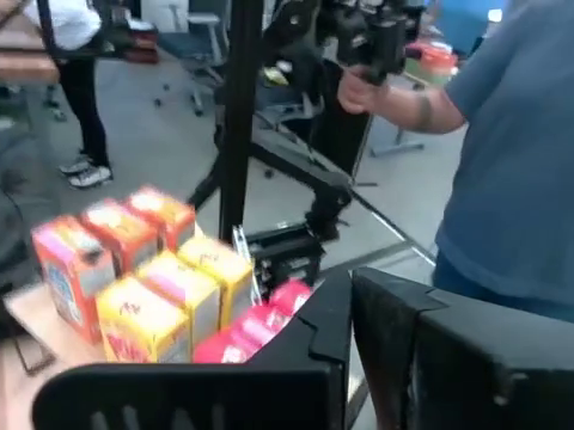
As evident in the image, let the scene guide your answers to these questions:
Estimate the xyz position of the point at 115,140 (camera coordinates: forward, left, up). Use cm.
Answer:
(273.9, 117.4, 51.3)

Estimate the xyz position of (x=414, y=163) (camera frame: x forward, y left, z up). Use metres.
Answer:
(3.472, -1.166, 0.475)

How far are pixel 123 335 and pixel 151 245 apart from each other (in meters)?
0.11

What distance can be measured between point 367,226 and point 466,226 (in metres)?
1.89

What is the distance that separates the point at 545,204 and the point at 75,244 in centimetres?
59.5

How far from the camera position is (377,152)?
3.43 metres

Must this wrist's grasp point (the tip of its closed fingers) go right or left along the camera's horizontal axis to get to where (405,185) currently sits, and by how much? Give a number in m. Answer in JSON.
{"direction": "right", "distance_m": 0.946}

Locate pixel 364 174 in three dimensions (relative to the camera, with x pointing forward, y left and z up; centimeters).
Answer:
(312.2, -63.1, 32.5)

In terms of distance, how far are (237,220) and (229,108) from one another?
0.707 ft

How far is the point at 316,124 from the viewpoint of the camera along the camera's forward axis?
301.3 centimetres

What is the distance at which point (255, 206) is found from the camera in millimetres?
2489

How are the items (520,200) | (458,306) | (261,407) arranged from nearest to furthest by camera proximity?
(261,407)
(458,306)
(520,200)

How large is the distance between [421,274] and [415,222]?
555 mm

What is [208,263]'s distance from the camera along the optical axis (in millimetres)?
420

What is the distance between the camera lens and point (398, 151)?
365.3 cm

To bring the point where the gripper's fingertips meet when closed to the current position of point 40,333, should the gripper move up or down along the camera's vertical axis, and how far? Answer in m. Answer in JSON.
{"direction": "down", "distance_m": 0.115}

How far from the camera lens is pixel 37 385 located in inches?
21.30

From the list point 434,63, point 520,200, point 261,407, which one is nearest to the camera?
point 261,407

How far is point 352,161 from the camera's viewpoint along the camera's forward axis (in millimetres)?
2831

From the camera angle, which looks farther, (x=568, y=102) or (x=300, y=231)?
(x=300, y=231)

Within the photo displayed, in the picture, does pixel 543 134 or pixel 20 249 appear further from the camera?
pixel 20 249

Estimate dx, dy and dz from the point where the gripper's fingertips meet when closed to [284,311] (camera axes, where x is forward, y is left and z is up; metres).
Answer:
(0.267, 0.020, -0.073)

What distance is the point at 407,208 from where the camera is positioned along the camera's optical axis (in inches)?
109.39

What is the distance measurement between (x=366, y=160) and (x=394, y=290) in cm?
338.5

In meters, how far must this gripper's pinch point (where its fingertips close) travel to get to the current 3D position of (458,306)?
0.04

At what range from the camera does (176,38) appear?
2.80 m
